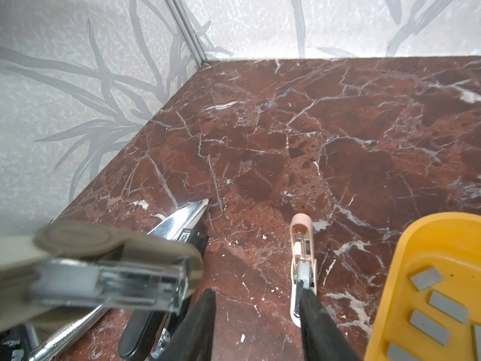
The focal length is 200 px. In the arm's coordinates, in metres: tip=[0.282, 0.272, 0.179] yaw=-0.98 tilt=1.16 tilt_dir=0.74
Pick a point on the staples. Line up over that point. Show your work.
Staples: at (426, 278)
Spot straight below the gripper: (303, 328)
Error right in the picture ≈ 0.130 m
Error up in the picture ≈ 0.034 m
Picture right, in the arm's axes = (cos(yaw), sin(yaw)) = (cos(-0.98), sin(-0.98)) = (0.557, -0.830)
Picture up, in the arm's axes = (-sin(yaw), cos(yaw)) = (0.830, 0.557)
Move = error right * picture right + error up * picture up = 0.130 * (0.557, -0.830) + 0.034 * (0.830, 0.557) = (0.101, -0.089) m
New position = tip + move = (0.282, 0.272) + (0.101, -0.089) = (0.383, 0.183) m
Distance to move = sqrt(0.101^2 + (-0.089)^2) = 0.135 m
Lined up already (within 0.02 m)? 0.135 >= 0.02, so no
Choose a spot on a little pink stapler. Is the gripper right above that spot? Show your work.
Little pink stapler: at (301, 238)
Spot straight below the gripper: (303, 328)
Error right in the picture ≈ 0.017 m
Error up in the picture ≈ 0.070 m
Picture right, in the arm's axes = (cos(yaw), sin(yaw)) = (cos(-0.98), sin(-0.98)) = (0.557, -0.830)
Picture up, in the arm's axes = (-sin(yaw), cos(yaw)) = (0.830, 0.557)
Move = error right * picture right + error up * picture up = 0.017 * (0.557, -0.830) + 0.070 * (0.830, 0.557) = (0.068, 0.025) m
New position = tip + move = (0.282, 0.272) + (0.068, 0.025) = (0.350, 0.297) m
Distance to move = sqrt(0.068^2 + 0.025^2) = 0.072 m
Lined up (within 0.02 m)? 0.072 >= 0.02, so no
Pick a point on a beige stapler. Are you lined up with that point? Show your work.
Beige stapler: at (123, 247)
Spot straight below the gripper: (303, 328)
Error right in the picture ≈ -0.044 m
Error up in the picture ≈ 0.015 m
Picture right, in the arm's axes = (cos(yaw), sin(yaw)) = (cos(-0.98), sin(-0.98)) = (0.557, -0.830)
Picture up, in the arm's axes = (-sin(yaw), cos(yaw)) = (0.830, 0.557)
Move = error right * picture right + error up * picture up = -0.044 * (0.557, -0.830) + 0.015 * (0.830, 0.557) = (-0.012, 0.045) m
New position = tip + move = (0.282, 0.272) + (-0.012, 0.045) = (0.270, 0.317) m
Distance to move = sqrt((-0.012)^2 + 0.045^2) = 0.047 m
Lined up (within 0.02 m)? 0.047 >= 0.02, so no
